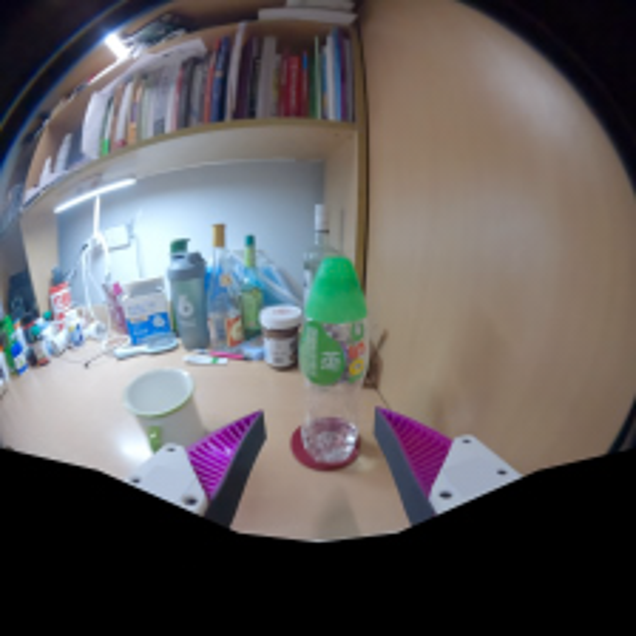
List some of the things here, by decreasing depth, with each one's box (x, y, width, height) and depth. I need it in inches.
1. glass bottle: [241, 236, 23, 105], 21.3 in
2. glass bottle: [207, 224, 37, 125], 19.9 in
3. glass bottle: [304, 204, 34, 100], 19.4 in
4. brown jar with white lid: [258, 304, 43, 65], 17.2 in
5. red round coaster: [290, 426, 71, 45], 10.8 in
6. plastic bottle with green cap: [301, 256, 68, 210], 7.7 in

